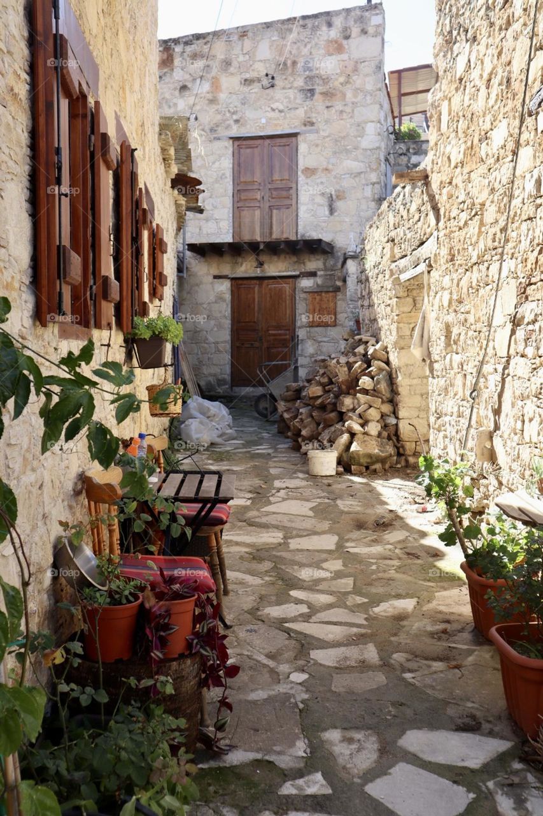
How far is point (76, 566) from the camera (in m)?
2.44
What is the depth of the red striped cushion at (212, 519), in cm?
352.5
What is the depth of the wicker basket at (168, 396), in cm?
495.3
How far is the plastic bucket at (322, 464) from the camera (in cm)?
756.6
